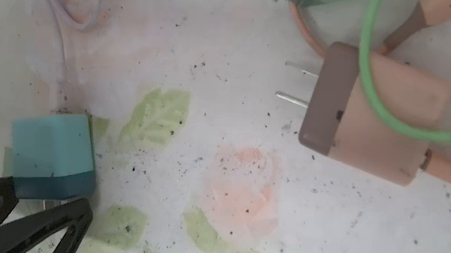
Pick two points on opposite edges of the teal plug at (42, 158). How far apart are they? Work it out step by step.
Actual span ≈ 4.6 cm
Opposite edges: (12, 162), (92, 153)
Span in the image = sqrt((92 - 12)^2 + (162 - 153)^2) = 81 px
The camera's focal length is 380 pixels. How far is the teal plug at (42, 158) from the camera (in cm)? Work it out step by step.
Distance from the camera = focal length * actual span / span in the image = 380 * 4.6 / 81 = 21.6 cm
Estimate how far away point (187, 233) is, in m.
0.207
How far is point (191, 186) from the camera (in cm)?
20.5
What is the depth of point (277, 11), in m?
0.183
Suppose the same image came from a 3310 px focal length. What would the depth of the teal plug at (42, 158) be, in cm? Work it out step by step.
Distance from the camera = focal length * actual span / span in the image = 3310 * 4.6 / 81 = 188.0 cm
